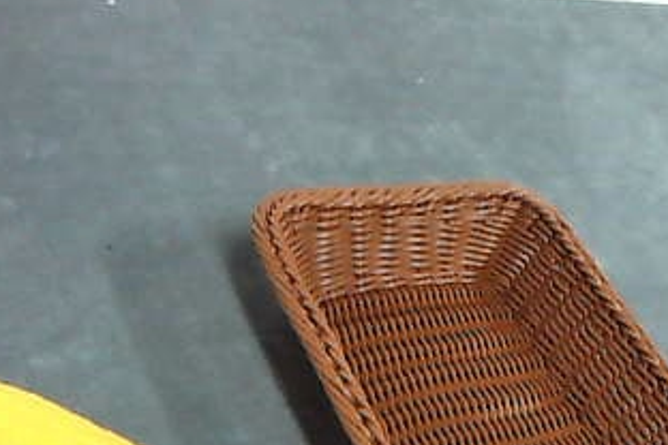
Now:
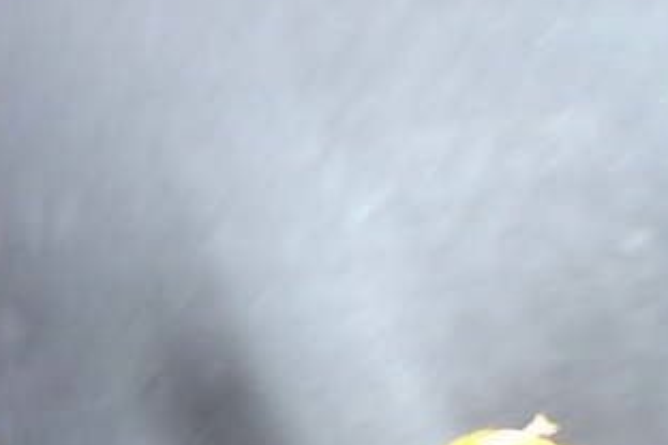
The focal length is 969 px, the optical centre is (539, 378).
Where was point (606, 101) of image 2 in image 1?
[484, 117]
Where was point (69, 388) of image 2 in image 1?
[62, 236]
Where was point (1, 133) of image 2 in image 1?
[18, 91]
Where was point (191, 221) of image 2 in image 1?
[158, 153]
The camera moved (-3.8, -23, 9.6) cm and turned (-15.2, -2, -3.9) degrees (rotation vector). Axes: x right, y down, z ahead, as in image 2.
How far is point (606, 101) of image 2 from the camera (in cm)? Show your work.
Same point in image 1: (484, 117)
Lens distortion: small
Without the rotation = (484, 117) rotated by (15.2, 2, 3.9) degrees = (543, -189)
Shift in y = -189 - 101 = -290 px
Pixels from centre = -189 - 378 = -567 px
Depth = (focal length * move down - pixels from centre * move ahead) / shift = (969 * (-23) - (-567) * 9.6) / (-290) = (-22287 - (-5443.2)) / (-290) = -16843.8 / (-290) = 58.1 cm
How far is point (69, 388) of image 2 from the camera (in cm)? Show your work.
Same point in image 1: (62, 236)
Lens distortion: small
Without the rotation = (62, 236) rotated by (15.2, 2, 3.9) degrees = (87, -73)
Shift in y = -73 - 388 = -461 px
Pixels from centre = -73 - 378 = -451 px
Depth = (focal length * move down - pixels from centre * move ahead) / shift = (969 * (-23) - (-451) * 9.6) / (-461) = (-22287 - (-4329.6)) / (-461) = -17957.4 / (-461) = 39.0 cm
